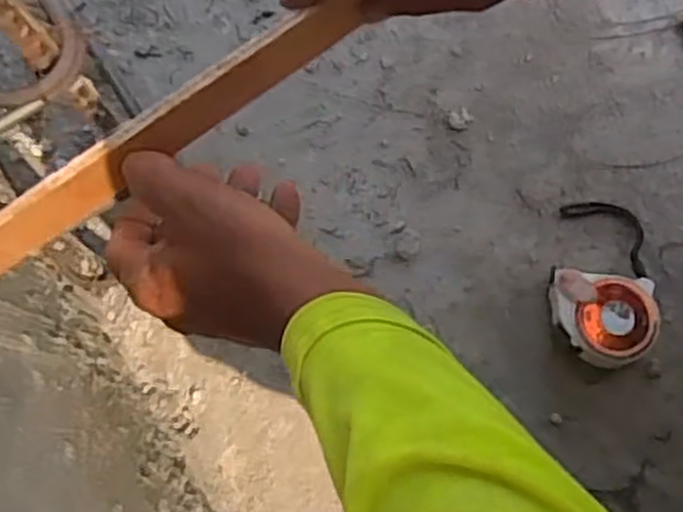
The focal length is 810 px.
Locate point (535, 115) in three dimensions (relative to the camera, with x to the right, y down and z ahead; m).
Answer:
(0.157, -0.114, 0.635)

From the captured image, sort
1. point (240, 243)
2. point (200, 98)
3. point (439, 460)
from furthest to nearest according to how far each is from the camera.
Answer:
1. point (200, 98)
2. point (240, 243)
3. point (439, 460)

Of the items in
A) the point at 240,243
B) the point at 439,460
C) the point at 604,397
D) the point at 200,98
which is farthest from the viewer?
the point at 604,397

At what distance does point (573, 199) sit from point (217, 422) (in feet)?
1.031

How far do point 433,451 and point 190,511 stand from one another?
12.69 inches

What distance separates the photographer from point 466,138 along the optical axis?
2.070ft

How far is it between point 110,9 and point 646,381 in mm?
514

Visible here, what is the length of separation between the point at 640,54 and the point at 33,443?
20.68 inches

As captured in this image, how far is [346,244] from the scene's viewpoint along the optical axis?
614 millimetres

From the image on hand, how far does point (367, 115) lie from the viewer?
637 mm

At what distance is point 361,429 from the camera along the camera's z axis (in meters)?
0.266

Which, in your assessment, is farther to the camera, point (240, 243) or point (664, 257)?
point (664, 257)

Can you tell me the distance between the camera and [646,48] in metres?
0.637

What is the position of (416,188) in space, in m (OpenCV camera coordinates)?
(0.059, -0.053, 0.623)

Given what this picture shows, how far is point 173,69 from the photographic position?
0.648m

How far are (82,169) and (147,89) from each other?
0.285 metres

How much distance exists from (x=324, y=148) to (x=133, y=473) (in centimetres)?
27.8

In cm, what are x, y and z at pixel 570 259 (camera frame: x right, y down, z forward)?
(17.7, 0.3, 60.9)

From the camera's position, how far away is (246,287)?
0.340 meters

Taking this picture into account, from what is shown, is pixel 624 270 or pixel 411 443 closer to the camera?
pixel 411 443

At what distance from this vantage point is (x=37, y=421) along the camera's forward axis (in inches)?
15.31

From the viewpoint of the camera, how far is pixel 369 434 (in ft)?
0.863

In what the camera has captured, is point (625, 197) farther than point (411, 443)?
Yes
